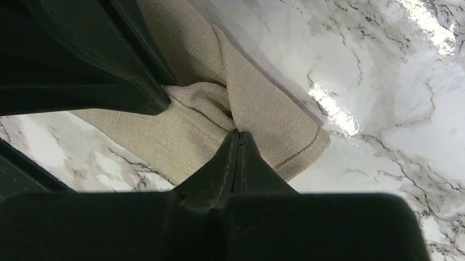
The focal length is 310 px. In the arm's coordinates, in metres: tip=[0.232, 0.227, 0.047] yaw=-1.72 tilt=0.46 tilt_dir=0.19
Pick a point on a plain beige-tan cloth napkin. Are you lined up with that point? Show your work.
Plain beige-tan cloth napkin: at (225, 96)
Going straight down, the gripper lands at: (252, 107)
Gap right in the picture: about -0.009 m
Gap up in the picture: about 0.018 m
Picture right, in the arm's axes = (cos(yaw), sin(yaw)) = (cos(-1.72), sin(-1.72)) = (-0.149, -0.989)
Picture up, in the arm's axes = (-sin(yaw), cos(yaw)) = (0.989, -0.149)
Move = gap right * picture right + gap up * picture up = -0.009 * (-0.149, -0.989) + 0.018 * (0.989, -0.149) = (0.019, 0.006) m
New position = tip + move = (0.232, 0.227) + (0.019, 0.006) = (0.251, 0.233) m
Length of the move = sqrt(0.019^2 + 0.006^2) = 0.01992 m
Lined up (within 0.02 m)? 0.01992 < 0.02, so yes
